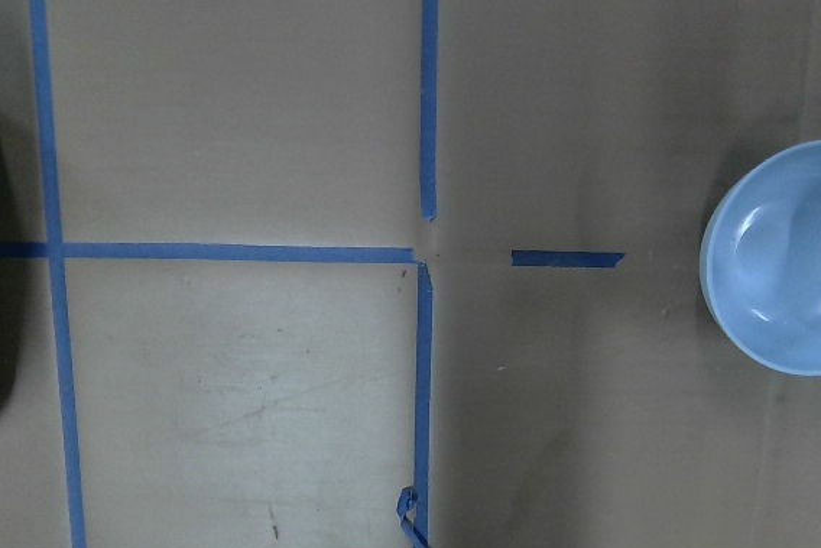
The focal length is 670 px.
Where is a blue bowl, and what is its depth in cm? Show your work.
Pixel: (802, 256)
Edges: (800, 143), (800, 375)
Apparent span = 375 - 143 = 232 px
Real span ≈ 13.6 cm
Depth = focal length × real span / apparent span = 670 × 13.6 / 232 = 39.3 cm
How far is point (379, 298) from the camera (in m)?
0.443
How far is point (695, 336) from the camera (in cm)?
45.2
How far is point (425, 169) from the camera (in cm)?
42.8
